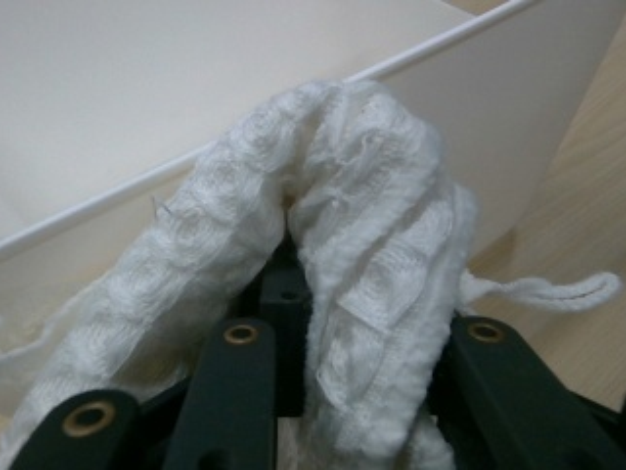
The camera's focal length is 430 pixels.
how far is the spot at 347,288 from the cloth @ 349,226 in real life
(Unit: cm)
About 1.1 cm.
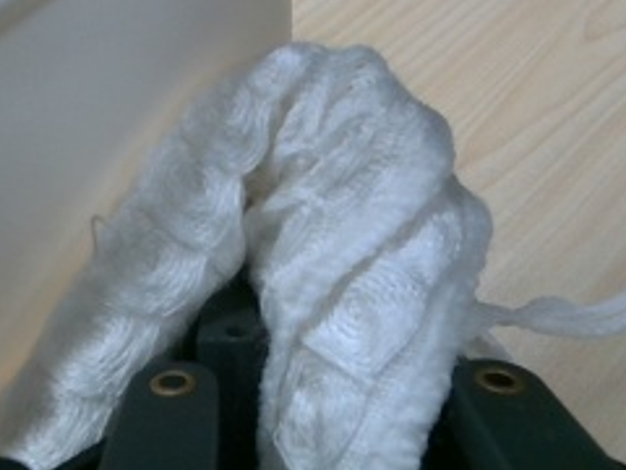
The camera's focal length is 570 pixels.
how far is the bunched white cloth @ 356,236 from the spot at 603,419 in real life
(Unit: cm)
About 12.8 cm.
